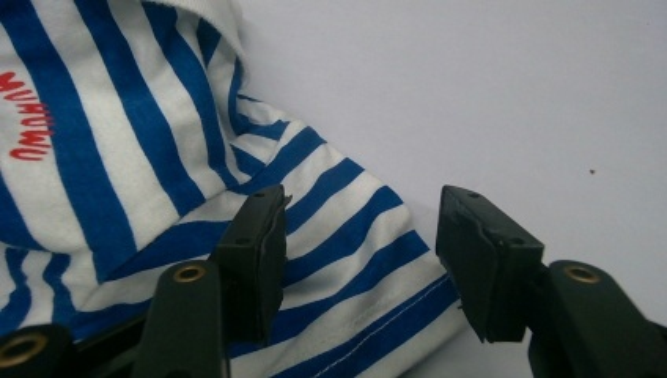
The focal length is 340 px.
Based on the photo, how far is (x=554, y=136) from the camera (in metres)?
0.156

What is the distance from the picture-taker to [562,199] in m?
0.137

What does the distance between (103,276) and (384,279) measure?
0.251 feet

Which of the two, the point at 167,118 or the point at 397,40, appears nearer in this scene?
the point at 167,118

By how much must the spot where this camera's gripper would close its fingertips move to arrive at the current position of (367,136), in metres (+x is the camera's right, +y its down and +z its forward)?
(0.006, -0.029, 0.032)

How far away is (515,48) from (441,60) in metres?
0.050

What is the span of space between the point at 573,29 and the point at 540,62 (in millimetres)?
52

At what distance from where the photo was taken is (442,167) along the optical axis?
0.457ft

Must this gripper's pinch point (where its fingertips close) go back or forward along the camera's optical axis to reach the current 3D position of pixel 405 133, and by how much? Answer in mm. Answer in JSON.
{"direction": "forward", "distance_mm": 35}

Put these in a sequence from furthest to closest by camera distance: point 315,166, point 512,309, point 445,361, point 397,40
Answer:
point 397,40
point 315,166
point 445,361
point 512,309

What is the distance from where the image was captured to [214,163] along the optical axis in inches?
4.28

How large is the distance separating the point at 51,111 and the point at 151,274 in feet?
0.177

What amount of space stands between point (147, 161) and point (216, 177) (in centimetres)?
2.0

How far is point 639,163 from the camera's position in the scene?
0.152m

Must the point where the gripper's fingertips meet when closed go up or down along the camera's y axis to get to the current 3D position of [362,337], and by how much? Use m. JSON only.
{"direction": "down", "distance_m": 0.030}

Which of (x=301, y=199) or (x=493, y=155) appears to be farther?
(x=493, y=155)

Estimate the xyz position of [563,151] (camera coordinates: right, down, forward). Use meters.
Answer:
(0.103, -0.016, 0.151)

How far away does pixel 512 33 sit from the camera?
201 mm

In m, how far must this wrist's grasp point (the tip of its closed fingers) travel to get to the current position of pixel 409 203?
0.025

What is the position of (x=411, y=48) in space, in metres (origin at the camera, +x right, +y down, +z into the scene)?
(0.042, -0.075, 0.182)

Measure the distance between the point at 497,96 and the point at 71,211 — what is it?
17.7cm

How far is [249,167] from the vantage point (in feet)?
0.419

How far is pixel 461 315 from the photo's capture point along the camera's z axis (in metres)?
0.089

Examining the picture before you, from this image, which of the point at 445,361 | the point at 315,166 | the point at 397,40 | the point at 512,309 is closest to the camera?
the point at 512,309

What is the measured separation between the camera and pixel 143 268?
89mm

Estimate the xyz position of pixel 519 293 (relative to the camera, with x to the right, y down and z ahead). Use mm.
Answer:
(37, 21, 67)

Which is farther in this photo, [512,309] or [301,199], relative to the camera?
[301,199]
